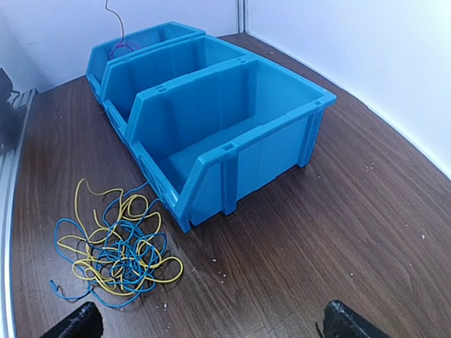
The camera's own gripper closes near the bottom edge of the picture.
### How far does the knot @ (123, 260) sit from the gripper fingertips in m?
0.217

